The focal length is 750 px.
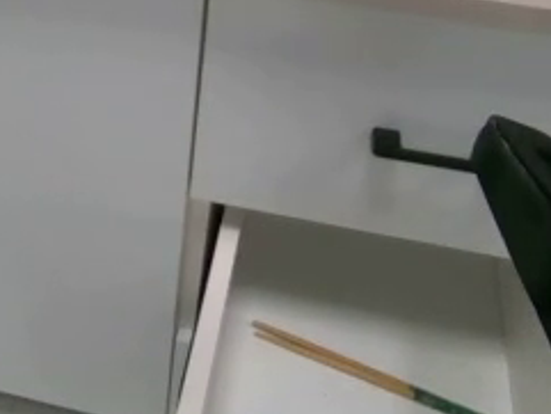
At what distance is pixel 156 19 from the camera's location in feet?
1.774

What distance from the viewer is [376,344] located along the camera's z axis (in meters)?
0.805

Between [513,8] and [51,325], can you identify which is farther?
[51,325]

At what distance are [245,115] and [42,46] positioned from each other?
16.9 centimetres

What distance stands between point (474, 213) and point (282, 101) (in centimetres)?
18.4

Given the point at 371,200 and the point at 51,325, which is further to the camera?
the point at 51,325

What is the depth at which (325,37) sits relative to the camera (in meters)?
0.542

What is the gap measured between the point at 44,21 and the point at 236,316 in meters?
0.377

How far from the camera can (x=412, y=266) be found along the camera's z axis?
881 millimetres

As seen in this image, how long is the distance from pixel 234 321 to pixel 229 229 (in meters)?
0.135

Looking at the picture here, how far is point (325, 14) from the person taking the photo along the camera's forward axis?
1.732 ft

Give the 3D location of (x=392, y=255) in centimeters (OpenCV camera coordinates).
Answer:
(12.5, 5.4, 88.4)

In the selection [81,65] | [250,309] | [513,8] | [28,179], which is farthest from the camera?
[250,309]

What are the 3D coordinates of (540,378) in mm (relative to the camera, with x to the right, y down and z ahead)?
(235, 156, 741)

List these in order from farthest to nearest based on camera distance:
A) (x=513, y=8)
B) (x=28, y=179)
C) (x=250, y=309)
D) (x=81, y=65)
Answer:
(x=250, y=309) > (x=28, y=179) > (x=81, y=65) > (x=513, y=8)

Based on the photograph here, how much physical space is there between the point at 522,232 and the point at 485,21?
409 mm

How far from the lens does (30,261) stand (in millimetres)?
746

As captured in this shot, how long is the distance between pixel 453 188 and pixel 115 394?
49.0 cm

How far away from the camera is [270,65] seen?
561 millimetres

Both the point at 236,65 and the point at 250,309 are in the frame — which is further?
the point at 250,309

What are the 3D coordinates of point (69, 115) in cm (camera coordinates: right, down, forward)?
(-17.4, -7.6, 61.0)

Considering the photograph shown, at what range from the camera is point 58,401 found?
0.930 meters

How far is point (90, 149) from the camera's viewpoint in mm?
634
